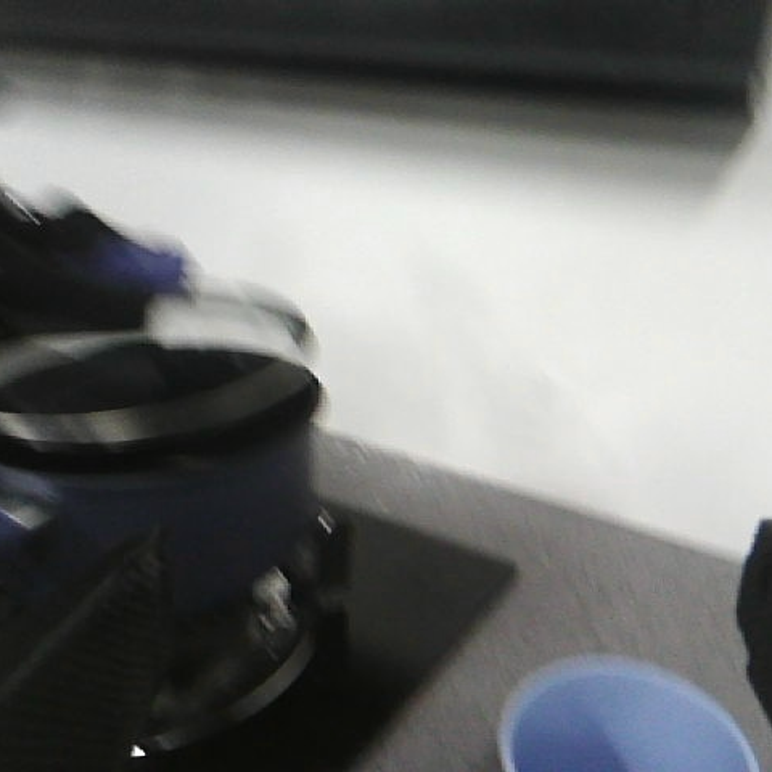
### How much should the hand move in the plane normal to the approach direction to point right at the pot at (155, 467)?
Aligning the claw with the pot at (155, 467) in the tool frame takes 127mm to the left and 84mm down.

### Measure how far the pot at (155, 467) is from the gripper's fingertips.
Estimated at 251mm.

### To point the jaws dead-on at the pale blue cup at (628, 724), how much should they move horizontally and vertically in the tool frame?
The gripper should go 63mm to the right and 160mm down.

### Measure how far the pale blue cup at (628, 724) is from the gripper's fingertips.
Estimated at 218mm.

